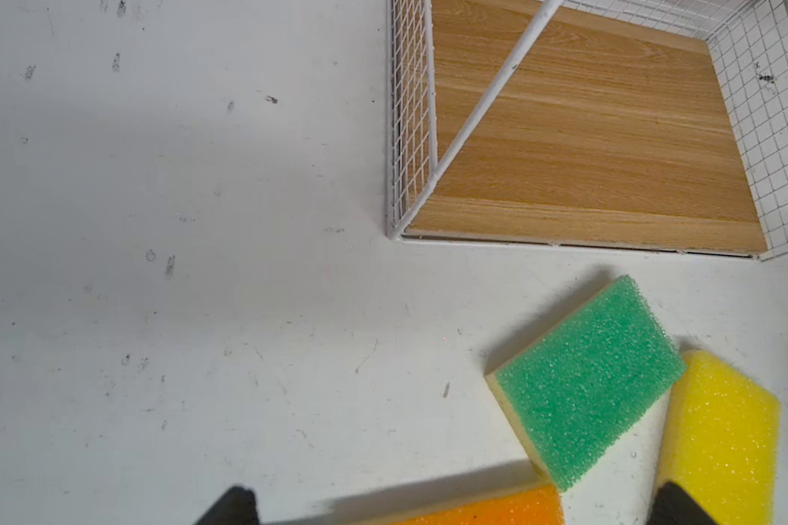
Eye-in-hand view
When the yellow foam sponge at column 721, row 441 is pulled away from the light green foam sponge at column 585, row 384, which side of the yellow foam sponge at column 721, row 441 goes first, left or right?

right

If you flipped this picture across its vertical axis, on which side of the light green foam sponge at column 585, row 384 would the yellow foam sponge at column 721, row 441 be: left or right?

left

